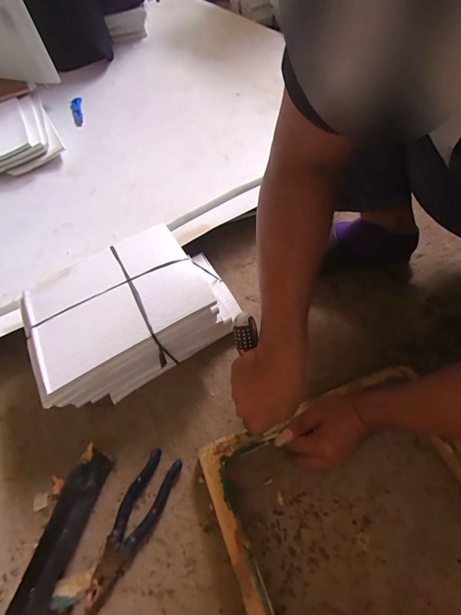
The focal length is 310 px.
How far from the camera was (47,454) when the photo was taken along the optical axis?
49.4cm

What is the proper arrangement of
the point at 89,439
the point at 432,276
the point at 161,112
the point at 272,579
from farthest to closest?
the point at 161,112 > the point at 432,276 > the point at 89,439 > the point at 272,579

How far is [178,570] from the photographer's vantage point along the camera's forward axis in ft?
1.354

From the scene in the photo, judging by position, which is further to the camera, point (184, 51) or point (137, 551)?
point (184, 51)

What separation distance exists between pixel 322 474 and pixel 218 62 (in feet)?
3.823

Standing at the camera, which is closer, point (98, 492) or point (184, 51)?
point (98, 492)

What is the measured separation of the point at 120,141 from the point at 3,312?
51.4cm

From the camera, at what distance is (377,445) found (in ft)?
1.537

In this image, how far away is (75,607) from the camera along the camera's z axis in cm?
39.9

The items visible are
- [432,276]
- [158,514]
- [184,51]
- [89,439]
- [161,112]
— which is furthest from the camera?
[184,51]

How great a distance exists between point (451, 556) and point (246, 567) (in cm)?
25.9

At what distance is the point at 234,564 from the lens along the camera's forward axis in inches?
14.96

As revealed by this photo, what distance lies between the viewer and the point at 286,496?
1.457 ft

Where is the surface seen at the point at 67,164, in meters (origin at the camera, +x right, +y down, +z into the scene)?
(-0.402, -0.353, 0.767)

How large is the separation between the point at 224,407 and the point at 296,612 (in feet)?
0.862

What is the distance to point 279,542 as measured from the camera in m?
0.418

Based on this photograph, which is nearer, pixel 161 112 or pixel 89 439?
pixel 89 439

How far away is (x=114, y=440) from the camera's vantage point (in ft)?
1.647

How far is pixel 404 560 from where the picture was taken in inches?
15.54

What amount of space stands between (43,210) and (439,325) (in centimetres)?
82.4

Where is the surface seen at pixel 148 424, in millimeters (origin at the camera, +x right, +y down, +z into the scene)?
(-133, 190, 506)

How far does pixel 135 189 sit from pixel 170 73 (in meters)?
0.480

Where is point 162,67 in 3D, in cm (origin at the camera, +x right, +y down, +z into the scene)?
(-20.8, -72.9, 94.6)
